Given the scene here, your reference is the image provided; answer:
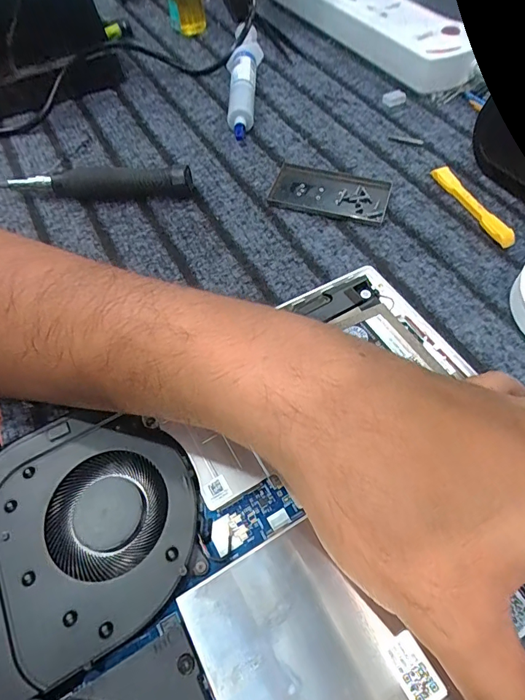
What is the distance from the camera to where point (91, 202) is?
0.966ft

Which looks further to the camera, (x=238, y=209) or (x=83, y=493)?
(x=238, y=209)

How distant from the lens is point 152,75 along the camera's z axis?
389 millimetres

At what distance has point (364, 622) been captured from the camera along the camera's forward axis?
5.63 inches

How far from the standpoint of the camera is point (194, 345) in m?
0.112

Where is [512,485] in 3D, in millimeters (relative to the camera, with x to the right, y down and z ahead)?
(59, 32, 98)

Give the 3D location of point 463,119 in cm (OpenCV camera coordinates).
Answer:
(16.3, -18.6, 33.4)

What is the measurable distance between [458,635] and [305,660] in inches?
2.43

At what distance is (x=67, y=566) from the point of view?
158 mm

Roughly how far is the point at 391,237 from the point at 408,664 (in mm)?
225

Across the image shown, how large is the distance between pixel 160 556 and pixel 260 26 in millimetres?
492

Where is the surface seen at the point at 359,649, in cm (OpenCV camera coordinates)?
(3.3, 10.1, 13.9)

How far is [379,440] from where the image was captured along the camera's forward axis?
0.321ft

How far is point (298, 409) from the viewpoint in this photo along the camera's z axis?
99 mm

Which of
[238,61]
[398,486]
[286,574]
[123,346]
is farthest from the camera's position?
[238,61]

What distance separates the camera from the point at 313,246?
0.268 metres

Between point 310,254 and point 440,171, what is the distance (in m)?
0.116

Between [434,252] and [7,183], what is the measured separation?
301 millimetres

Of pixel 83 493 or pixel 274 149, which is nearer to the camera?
pixel 83 493

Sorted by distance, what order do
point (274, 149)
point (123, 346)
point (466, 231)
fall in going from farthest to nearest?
point (274, 149)
point (466, 231)
point (123, 346)

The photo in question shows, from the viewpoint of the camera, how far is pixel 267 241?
0.272 meters
